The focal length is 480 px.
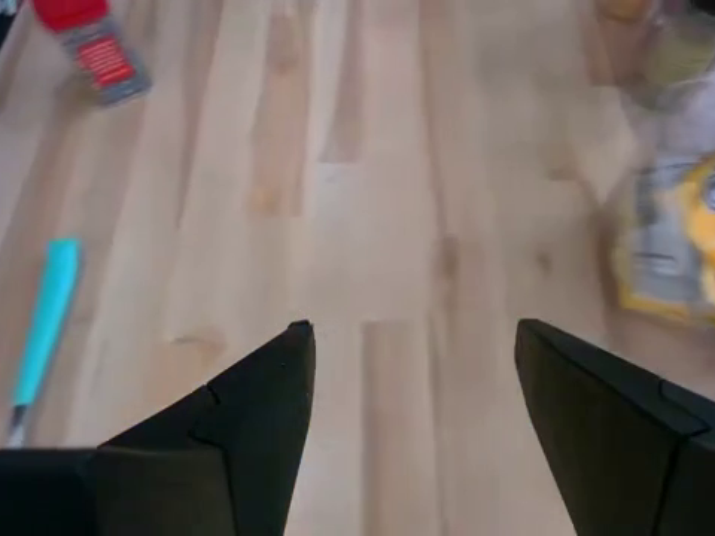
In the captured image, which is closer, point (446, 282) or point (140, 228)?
point (446, 282)

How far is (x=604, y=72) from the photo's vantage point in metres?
0.41

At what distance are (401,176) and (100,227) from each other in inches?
8.72

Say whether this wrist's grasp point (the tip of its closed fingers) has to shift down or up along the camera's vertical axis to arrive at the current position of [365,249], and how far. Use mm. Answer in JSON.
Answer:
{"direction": "up", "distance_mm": 31}

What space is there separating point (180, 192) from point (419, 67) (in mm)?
223

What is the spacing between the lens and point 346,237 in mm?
346

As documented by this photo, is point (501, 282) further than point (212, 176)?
No

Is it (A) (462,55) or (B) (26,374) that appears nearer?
(B) (26,374)

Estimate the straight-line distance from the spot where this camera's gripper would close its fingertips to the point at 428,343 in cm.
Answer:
20.8

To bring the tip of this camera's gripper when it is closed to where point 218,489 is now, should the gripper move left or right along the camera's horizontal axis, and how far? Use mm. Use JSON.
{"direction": "left", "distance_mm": 32}

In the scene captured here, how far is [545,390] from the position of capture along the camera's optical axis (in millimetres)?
97

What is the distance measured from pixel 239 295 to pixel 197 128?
0.15m

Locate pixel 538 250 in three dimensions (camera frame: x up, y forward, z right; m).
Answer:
(0.012, 0.337, 0.128)

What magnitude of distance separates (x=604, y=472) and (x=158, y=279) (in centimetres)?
31.4

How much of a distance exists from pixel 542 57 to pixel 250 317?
0.33 metres

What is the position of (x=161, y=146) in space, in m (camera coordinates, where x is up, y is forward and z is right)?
(0.095, 0.384, -0.152)

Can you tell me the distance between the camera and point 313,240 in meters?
0.35

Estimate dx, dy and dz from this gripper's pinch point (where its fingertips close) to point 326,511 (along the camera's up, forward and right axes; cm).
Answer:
(-11.9, 16.5, -3.2)

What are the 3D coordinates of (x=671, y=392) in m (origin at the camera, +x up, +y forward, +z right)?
(-0.019, 0.071, 0.048)

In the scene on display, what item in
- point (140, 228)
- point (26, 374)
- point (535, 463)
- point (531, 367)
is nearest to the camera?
point (531, 367)

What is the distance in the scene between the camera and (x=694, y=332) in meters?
0.31

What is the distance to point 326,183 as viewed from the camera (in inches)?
14.39

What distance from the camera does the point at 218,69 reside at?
418 mm

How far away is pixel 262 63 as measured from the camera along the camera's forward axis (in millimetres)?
419

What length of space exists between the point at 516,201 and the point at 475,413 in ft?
0.52

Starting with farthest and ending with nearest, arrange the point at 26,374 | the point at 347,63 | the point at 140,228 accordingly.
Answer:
the point at 347,63, the point at 140,228, the point at 26,374

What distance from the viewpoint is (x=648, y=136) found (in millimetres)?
376
